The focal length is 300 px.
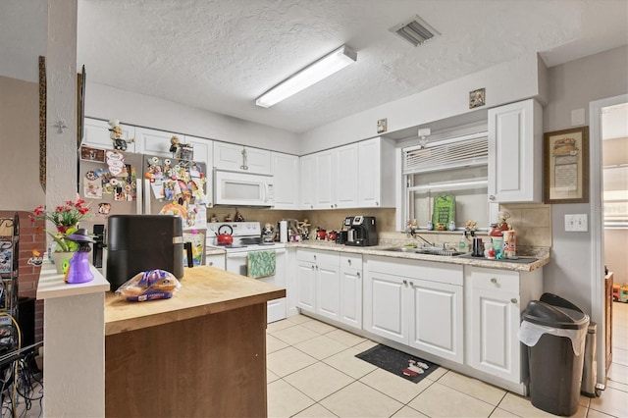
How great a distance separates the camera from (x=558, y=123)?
234 cm

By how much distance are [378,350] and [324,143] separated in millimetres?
2499

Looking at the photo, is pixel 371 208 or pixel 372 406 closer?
pixel 372 406

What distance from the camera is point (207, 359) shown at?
1108 mm

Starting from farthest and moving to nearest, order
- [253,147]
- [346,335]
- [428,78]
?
[253,147]
[346,335]
[428,78]

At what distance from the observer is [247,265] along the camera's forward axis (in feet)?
10.9

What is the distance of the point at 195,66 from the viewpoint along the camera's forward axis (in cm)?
241

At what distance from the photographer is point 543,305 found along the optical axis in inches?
77.4

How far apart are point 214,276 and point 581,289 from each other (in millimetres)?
2599

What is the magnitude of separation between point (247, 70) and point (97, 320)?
2.22m

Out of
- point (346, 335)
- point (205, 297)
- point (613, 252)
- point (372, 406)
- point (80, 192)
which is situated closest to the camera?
point (205, 297)

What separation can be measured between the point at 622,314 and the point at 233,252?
4.75 meters

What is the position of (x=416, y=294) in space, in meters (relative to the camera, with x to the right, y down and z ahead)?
(0.88, 0.74, 2.56)

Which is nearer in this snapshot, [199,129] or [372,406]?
[372,406]

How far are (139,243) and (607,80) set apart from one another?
312cm

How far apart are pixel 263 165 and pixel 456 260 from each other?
2553 millimetres

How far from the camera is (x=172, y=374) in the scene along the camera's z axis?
1.03m

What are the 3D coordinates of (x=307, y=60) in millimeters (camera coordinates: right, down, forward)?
(-49, -1134, 2283)

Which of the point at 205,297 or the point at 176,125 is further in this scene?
the point at 176,125

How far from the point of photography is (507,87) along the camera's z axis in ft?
7.61

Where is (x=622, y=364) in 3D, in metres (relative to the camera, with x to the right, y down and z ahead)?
(2.52, 1.27, 2.44)

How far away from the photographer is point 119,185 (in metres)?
1.75

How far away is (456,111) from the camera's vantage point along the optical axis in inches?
104
